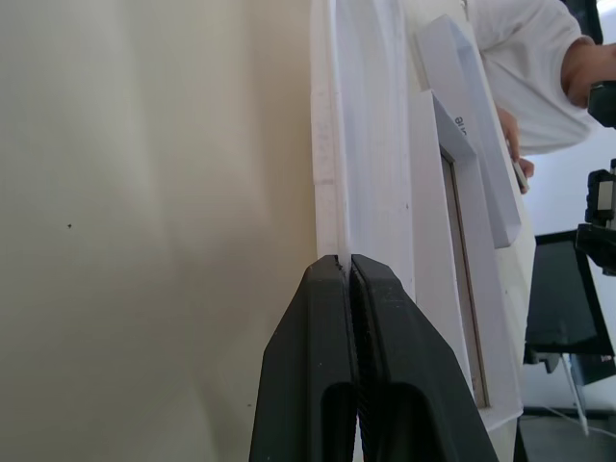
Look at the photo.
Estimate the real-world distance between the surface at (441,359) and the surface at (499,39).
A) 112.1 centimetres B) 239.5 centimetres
A
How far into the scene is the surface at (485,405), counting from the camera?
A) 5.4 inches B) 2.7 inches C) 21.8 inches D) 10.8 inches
D
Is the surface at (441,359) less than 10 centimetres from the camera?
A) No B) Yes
B
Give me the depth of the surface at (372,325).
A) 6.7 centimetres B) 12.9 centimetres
A
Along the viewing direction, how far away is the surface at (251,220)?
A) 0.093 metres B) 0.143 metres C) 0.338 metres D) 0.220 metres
B
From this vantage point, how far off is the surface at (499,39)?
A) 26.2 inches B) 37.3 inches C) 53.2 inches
B
